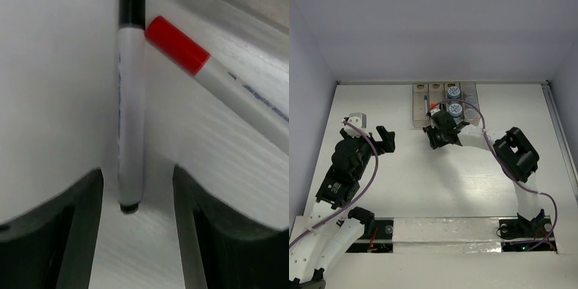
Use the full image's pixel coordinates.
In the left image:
Operator: What forward distance along the approach axis separates the fingertips from the red-capped pen at (x=255, y=109)? Measure in centimetres. Just the number.
Robot: 1.5
Operator: Say whether the red-capped pen at (x=255, y=109) is left of the gripper.
Robot: no
Operator: How far do I shift left or right to line up with the black-capped pen at (x=130, y=105)? Measure in centimetres.
Robot: left 0.3
